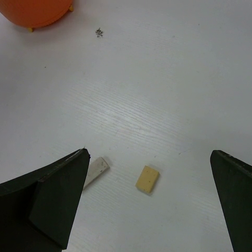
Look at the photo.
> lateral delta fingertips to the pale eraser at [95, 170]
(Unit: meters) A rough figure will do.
0.08 meters to the left
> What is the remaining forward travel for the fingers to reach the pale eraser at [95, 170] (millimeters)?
61 millimeters
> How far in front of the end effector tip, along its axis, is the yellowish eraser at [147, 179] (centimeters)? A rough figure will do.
5 centimeters
